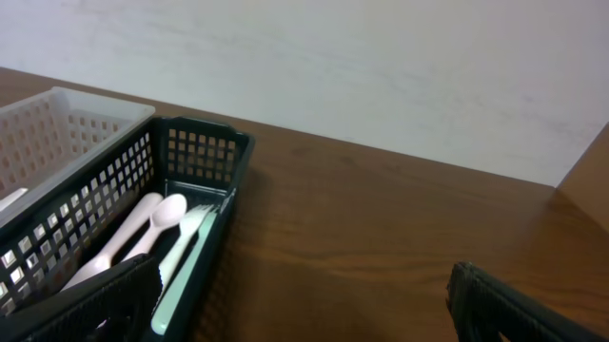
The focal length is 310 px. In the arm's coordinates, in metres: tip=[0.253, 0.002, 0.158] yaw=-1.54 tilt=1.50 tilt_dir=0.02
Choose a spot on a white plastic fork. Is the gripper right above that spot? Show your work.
White plastic fork: pixel (193, 218)
Spot straight below the gripper: below the image
Gap right in the image ≈ -0.094 m
Gap up in the image ≈ 0.186 m
Image right, in the arm's axes = (cos(yaw), sin(yaw)) = (cos(-1.54), sin(-1.54)) = (0.031, -1.000)
Image up, in the arm's axes = (-sin(yaw), cos(yaw)) = (1.000, 0.031)
Move = gap right * image right + gap up * image up = -0.094 * (0.031, -1.000) + 0.186 * (1.000, 0.031) = (0.183, 0.100) m
Goal = tip + move = (0.253, 0.002) + (0.183, 0.100) = (0.436, 0.102) m
Length of the move = sqrt(0.183^2 + 0.100^2) = 0.209 m
Lined up (within 0.02 m)? 0.209 >= 0.02, so no
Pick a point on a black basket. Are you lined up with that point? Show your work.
Black basket: pixel (183, 155)
Spot straight below the gripper: below the image
Gap right in the image ≈ -0.132 m
Gap up in the image ≈ 0.268 m
Image right, in the arm's axes = (cos(yaw), sin(yaw)) = (cos(-1.54), sin(-1.54)) = (0.031, -1.000)
Image up, in the arm's axes = (-sin(yaw), cos(yaw)) = (1.000, 0.031)
Move = gap right * image right + gap up * image up = -0.132 * (0.031, -1.000) + 0.268 * (1.000, 0.031) = (0.264, 0.140) m
Goal = tip + move = (0.253, 0.002) + (0.264, 0.140) = (0.517, 0.142) m
Length of the move = sqrt(0.264^2 + 0.140^2) = 0.299 m
Lined up (within 0.02 m)? 0.299 >= 0.02, so no
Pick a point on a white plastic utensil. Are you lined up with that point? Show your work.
White plastic utensil: pixel (169, 212)
Spot straight below the gripper: below the image
Gap right in the image ≈ -0.120 m
Gap up in the image ≈ 0.192 m
Image right, in the arm's axes = (cos(yaw), sin(yaw)) = (cos(-1.54), sin(-1.54)) = (0.031, -1.000)
Image up, in the arm's axes = (-sin(yaw), cos(yaw)) = (1.000, 0.031)
Move = gap right * image right + gap up * image up = -0.120 * (0.031, -1.000) + 0.192 * (1.000, 0.031) = (0.188, 0.126) m
Goal = tip + move = (0.253, 0.002) + (0.188, 0.126) = (0.441, 0.128) m
Length of the move = sqrt(0.188^2 + 0.126^2) = 0.226 m
Lined up (within 0.02 m)? 0.226 >= 0.02, so no
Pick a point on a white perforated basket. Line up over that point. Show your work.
White perforated basket: pixel (60, 124)
Spot straight below the gripper: below the image
Gap right in the image ≈ -0.275 m
Gap up in the image ≈ 0.270 m
Image right, in the arm's axes = (cos(yaw), sin(yaw)) = (cos(-1.54), sin(-1.54)) = (0.031, -1.000)
Image up, in the arm's axes = (-sin(yaw), cos(yaw)) = (1.000, 0.031)
Move = gap right * image right + gap up * image up = -0.275 * (0.031, -1.000) + 0.270 * (1.000, 0.031) = (0.261, 0.283) m
Goal = tip + move = (0.253, 0.002) + (0.261, 0.283) = (0.514, 0.285) m
Length of the move = sqrt(0.261^2 + 0.283^2) = 0.385 m
Lined up to begin with (within 0.02 m)? 0.385 >= 0.02, so no
